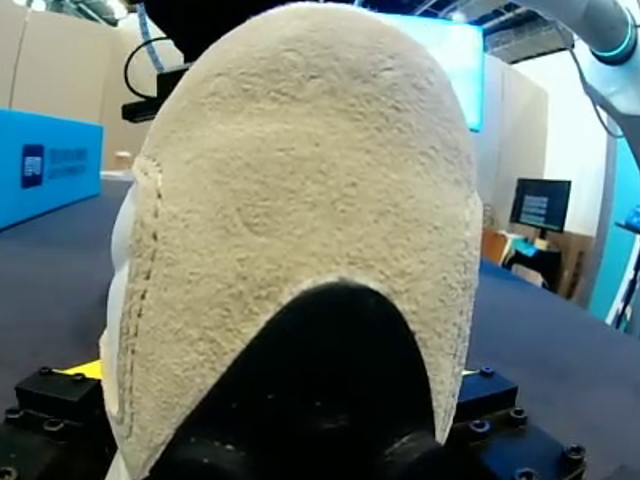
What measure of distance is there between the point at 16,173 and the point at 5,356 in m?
0.30

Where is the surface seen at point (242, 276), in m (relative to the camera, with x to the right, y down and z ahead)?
(-0.012, 0.006, 0.051)

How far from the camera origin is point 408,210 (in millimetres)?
56

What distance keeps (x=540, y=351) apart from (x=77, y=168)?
642 millimetres

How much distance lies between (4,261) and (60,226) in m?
0.14

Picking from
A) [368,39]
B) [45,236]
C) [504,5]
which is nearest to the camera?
[368,39]

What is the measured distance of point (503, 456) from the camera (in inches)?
2.04

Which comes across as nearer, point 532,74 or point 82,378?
point 82,378

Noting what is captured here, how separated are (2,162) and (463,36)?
212.7cm

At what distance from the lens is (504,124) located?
222.4 centimetres

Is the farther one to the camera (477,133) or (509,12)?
(509,12)

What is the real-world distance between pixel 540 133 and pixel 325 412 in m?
3.22

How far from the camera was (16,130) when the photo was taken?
255 millimetres

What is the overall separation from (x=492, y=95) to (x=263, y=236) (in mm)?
2668

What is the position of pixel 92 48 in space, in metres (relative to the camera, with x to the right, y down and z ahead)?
(-1.677, -1.462, 1.826)

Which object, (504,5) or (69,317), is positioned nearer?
(69,317)

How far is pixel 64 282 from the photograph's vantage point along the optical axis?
0.19m

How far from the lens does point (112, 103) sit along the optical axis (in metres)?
2.06

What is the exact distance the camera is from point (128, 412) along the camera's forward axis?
0.05m

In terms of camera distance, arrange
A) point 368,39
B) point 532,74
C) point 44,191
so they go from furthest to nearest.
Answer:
1. point 532,74
2. point 44,191
3. point 368,39

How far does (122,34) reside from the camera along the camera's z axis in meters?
1.94

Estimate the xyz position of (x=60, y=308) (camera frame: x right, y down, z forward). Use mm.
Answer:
(-157, 45, 160)

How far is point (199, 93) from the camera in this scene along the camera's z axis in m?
0.05
